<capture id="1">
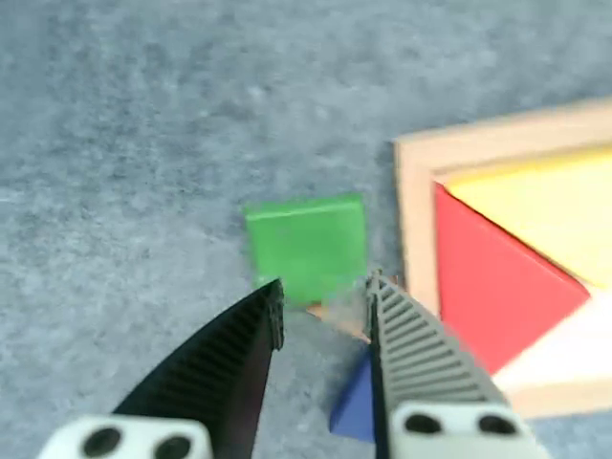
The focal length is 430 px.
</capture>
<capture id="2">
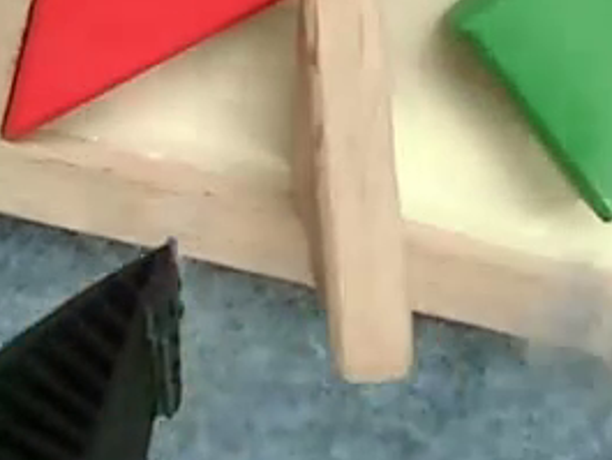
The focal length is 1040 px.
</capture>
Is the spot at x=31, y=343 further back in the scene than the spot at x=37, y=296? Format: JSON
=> {"result": false}
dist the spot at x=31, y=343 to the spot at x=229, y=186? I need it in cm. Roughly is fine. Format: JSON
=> {"result_cm": 4}
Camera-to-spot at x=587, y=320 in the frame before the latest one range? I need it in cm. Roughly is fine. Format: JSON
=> {"result_cm": 15}
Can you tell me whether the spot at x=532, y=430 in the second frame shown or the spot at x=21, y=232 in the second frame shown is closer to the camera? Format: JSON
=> {"result": "spot at x=21, y=232 in the second frame shown"}
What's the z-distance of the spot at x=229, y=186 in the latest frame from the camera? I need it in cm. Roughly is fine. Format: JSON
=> {"result_cm": 14}
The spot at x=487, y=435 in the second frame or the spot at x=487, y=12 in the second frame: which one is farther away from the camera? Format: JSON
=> {"result": "spot at x=487, y=435 in the second frame"}
